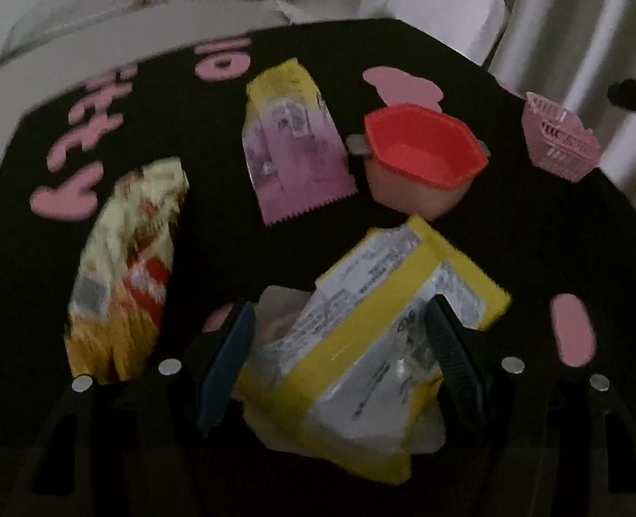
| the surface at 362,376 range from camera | 10 centimetres |
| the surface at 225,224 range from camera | 16 centimetres |
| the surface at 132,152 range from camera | 19 centimetres |
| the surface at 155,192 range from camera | 15 centimetres |
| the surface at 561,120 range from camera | 21 centimetres |
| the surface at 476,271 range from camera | 14 centimetres |
